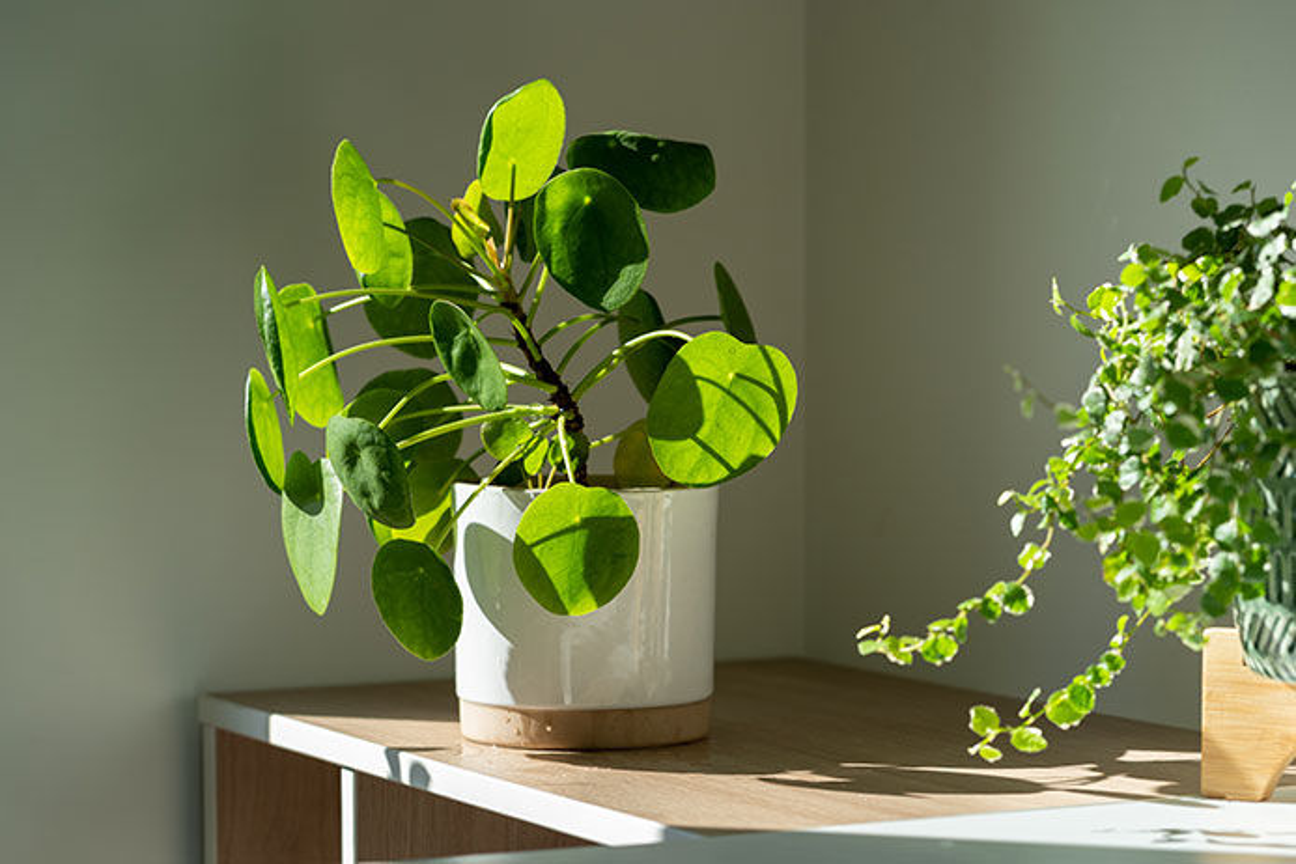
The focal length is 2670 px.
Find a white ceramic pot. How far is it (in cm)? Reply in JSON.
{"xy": [596, 648], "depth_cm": 140.5}
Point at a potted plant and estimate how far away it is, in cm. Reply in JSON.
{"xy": [525, 428], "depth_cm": 139.5}
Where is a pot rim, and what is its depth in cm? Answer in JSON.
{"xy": [602, 486], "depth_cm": 144.5}
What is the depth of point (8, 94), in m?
1.583
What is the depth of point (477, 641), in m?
1.423
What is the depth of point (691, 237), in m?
1.809
